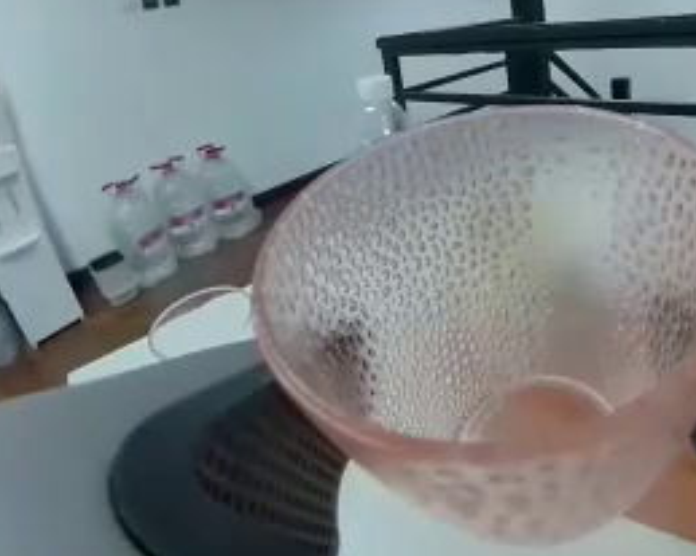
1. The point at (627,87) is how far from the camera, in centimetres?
The distance between the camera and the point at (627,87) comes out to 279 cm.
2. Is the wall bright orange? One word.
No
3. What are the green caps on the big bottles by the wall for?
The caps are red, not green.
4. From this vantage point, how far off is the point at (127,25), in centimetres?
From the lens, the point at (127,25) is about 195 cm away.
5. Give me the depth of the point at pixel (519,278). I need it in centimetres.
From the look of it, the point at pixel (519,278) is 10 cm from the camera.
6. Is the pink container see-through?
Yes, the pink container is see-through.
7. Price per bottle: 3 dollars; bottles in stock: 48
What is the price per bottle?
The price per bottle is 3 dollars.
